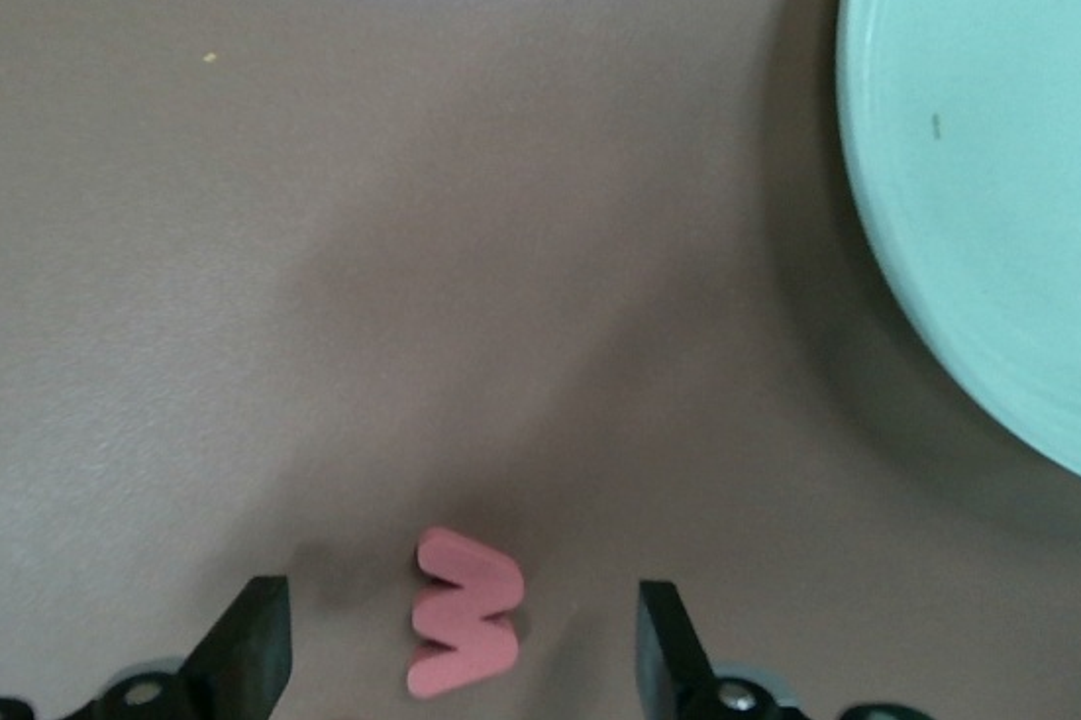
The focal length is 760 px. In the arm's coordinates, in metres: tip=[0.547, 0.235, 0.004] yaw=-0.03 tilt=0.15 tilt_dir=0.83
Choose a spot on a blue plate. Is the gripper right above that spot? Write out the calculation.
Blue plate: pixel (991, 42)
Going straight down, the gripper lands at: (467, 599)
Error right in the image ~ 0.128 m
Error up in the image ~ 0.129 m
Image right, in the arm's axes = (cos(yaw), sin(yaw)) = (cos(-0.03), sin(-0.03)) = (1.000, -0.030)
Image up, in the arm's axes = (-sin(yaw), cos(yaw)) = (0.030, 1.000)
Move = error right * image right + error up * image up = 0.128 * (1.000, -0.030) + 0.129 * (0.030, 1.000) = (0.132, 0.125) m
Target = tip + move = (0.547, 0.235) + (0.132, 0.125) = (0.679, 0.360) m
Distance to move = sqrt(0.132**2 + 0.125**2) = 0.182 m
Lined up (within 0.02 m)? 0.182 >= 0.02, so no
